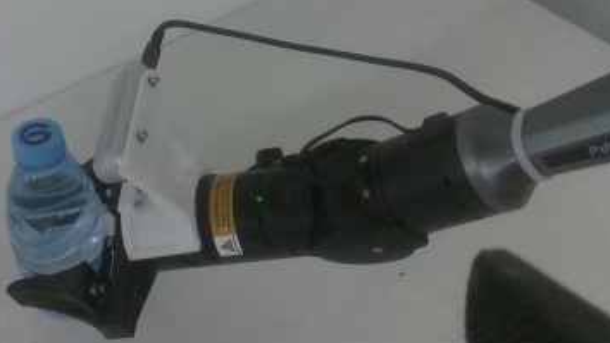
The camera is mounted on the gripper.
Query: By how much should the gripper move forward to bring its tips level with the bottle?
Result: 12.4 inches
Query: How far left or right should I steer the arm to line up with the bottle?
Result: 3.6 inches to the left
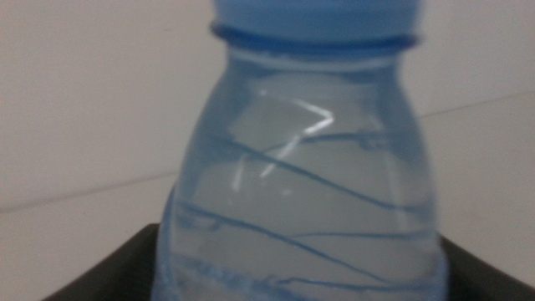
Query: By how much should the gripper move forward to bring its tips level with the bottle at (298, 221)?
Result: 4.4 inches
Query: How far left or right should I steer the arm to line up with the bottle?
Result: 0.6 inches to the right
